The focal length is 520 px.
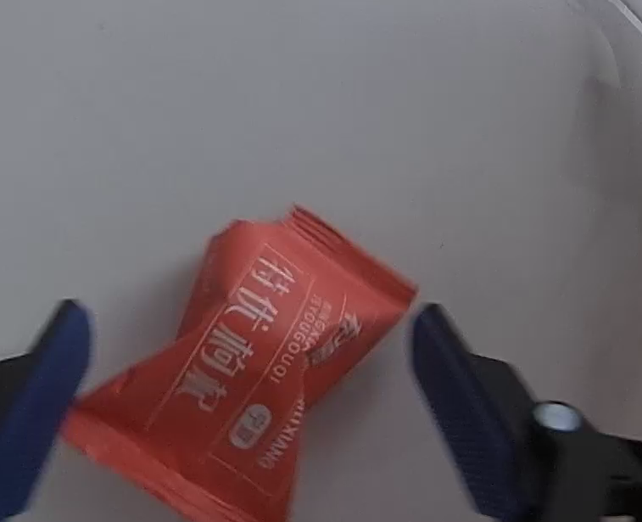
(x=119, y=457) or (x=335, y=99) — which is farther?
(x=335, y=99)

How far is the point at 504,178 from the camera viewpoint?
0.461 ft

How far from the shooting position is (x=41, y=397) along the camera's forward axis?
8.0cm

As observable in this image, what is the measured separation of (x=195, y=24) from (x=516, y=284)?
116 mm

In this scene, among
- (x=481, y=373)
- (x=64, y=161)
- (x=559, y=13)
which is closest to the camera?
(x=481, y=373)

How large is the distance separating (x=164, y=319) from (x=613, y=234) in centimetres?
13.2

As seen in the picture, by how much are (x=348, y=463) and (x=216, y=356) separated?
51mm

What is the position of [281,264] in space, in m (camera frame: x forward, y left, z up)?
(0.110, 0.008, -0.001)

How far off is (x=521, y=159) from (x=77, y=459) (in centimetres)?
14.6

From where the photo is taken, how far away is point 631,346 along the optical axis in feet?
0.46

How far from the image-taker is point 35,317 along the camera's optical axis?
121 mm

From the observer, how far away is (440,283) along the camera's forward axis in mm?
135

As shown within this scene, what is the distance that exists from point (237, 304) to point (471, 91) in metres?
0.09

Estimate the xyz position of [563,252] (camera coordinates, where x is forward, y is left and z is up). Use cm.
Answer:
(14.1, -7.1, 0.0)

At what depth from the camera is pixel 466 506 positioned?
0.13 meters

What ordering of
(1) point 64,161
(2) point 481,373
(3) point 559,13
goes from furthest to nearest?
(3) point 559,13 → (1) point 64,161 → (2) point 481,373

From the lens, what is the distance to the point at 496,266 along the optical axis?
137 millimetres

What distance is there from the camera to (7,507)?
6.3 cm

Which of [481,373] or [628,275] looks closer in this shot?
[481,373]

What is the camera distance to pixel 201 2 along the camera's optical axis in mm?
135

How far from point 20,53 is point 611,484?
0.575ft

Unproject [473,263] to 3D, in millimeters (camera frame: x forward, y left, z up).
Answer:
(137, -41, -1)
